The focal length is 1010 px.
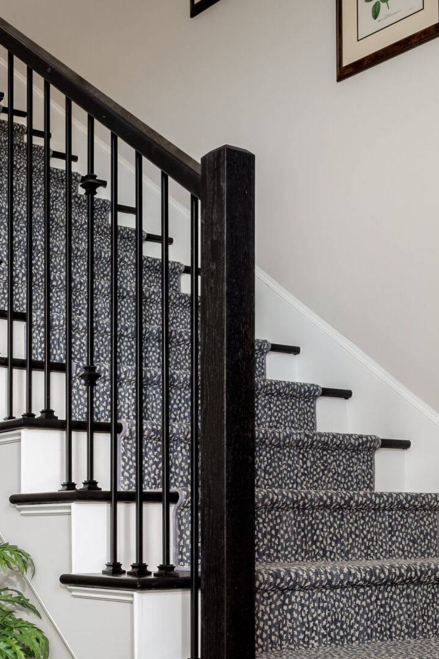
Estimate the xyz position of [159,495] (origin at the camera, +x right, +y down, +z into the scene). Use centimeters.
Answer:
(-12, 33, 200)

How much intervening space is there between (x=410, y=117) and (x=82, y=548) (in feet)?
5.34

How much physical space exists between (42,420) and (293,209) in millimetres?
1410

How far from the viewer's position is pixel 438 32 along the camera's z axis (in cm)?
293

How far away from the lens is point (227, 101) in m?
3.61

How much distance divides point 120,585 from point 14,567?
0.39 m

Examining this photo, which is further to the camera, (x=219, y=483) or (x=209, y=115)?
(x=209, y=115)

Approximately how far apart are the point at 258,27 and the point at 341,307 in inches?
40.0

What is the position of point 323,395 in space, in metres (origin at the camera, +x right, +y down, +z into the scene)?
(0.30, 0.20, 3.02)

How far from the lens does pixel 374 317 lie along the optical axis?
3030mm

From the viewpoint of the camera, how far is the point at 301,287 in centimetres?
327

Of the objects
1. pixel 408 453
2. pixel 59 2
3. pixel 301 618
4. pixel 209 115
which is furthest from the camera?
pixel 59 2

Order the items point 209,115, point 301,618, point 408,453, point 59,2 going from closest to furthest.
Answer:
point 301,618, point 408,453, point 209,115, point 59,2

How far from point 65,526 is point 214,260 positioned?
0.64 meters

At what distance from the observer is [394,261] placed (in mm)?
2982

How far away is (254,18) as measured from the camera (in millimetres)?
3536

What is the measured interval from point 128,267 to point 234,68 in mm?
891

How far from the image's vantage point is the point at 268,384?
2.85 meters

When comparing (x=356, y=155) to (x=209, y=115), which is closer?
(x=356, y=155)

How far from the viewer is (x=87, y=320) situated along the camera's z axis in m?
2.35

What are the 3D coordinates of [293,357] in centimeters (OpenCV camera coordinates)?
(23, 9, 324)

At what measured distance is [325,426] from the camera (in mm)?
3051
